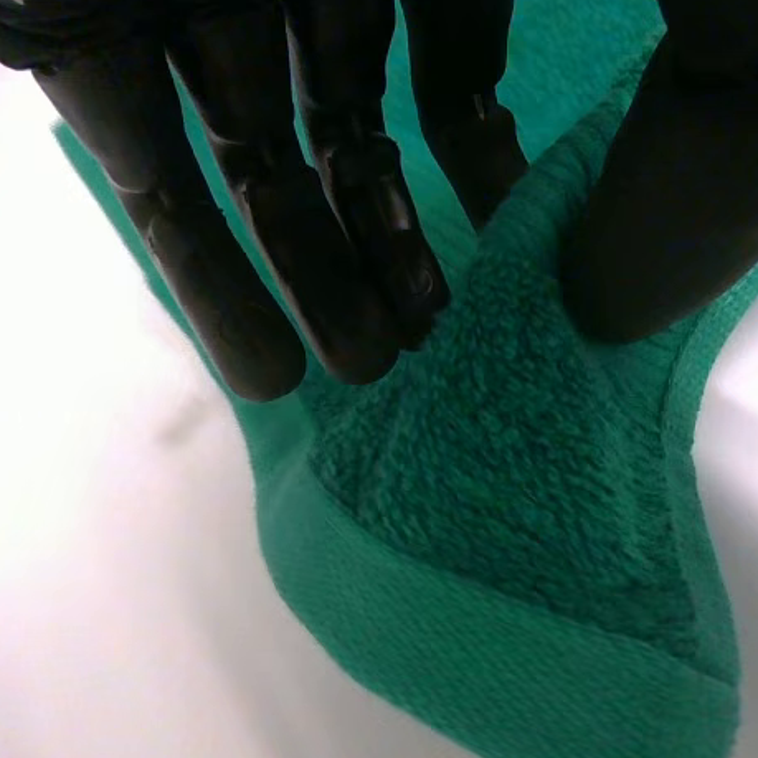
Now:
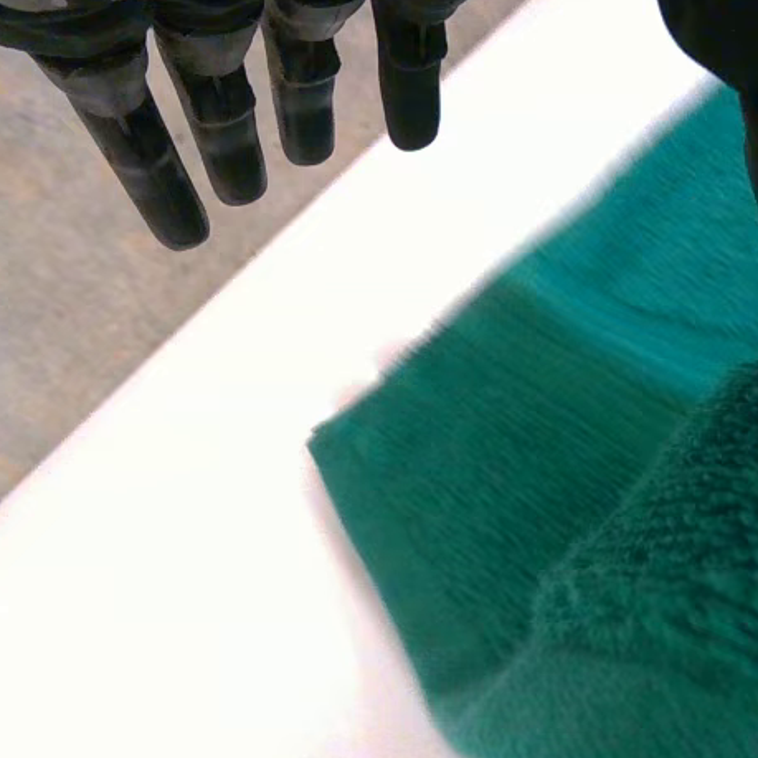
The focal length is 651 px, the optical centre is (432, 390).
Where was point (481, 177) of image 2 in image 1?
out of view
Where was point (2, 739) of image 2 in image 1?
out of view
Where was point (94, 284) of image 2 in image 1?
out of view
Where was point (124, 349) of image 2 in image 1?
out of view
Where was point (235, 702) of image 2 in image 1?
out of view
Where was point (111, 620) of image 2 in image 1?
out of view
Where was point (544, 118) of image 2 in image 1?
out of view
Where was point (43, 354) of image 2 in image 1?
out of view
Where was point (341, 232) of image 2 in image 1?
out of view
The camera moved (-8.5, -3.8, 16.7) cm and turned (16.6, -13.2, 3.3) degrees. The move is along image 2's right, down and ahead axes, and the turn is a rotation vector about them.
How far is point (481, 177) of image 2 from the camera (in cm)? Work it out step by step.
Same point in image 1: out of view, so can't triangulate
Depth by eye ≈ 39.5 cm
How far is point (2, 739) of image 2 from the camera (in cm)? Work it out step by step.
Same point in image 1: out of view, so can't triangulate
Depth by eye ≈ 30.0 cm
